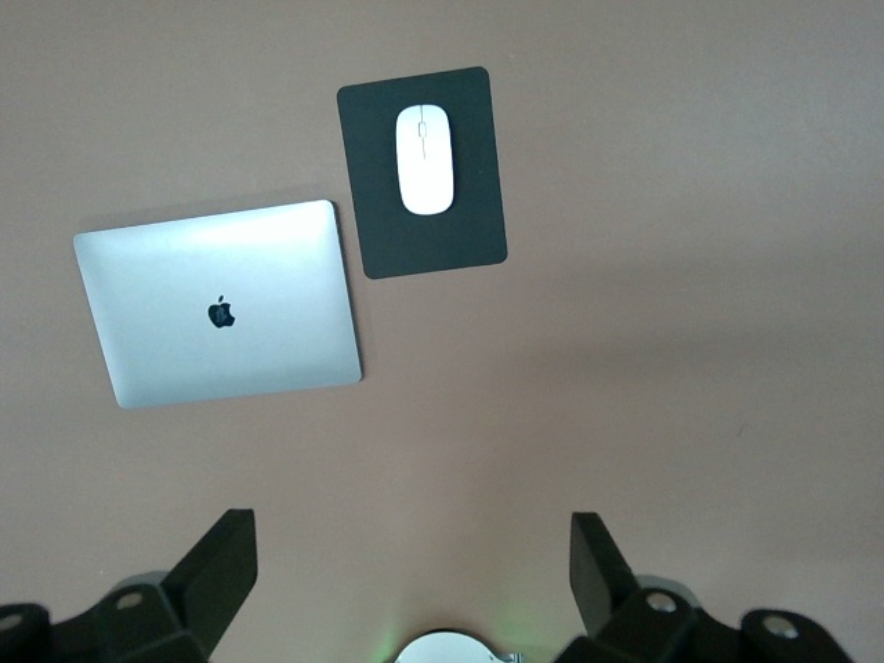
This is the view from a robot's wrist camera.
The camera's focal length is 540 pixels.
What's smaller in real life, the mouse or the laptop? The mouse.
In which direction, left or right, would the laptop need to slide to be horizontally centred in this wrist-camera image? Right.
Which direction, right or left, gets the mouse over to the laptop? Left.
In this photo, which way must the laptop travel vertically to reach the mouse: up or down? Up.
